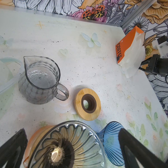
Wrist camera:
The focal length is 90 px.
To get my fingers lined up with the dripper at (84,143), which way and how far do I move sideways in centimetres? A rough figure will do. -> right: 2
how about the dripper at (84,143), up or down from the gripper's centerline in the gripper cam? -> down
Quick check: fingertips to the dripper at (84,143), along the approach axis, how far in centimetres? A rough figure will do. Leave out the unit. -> 3
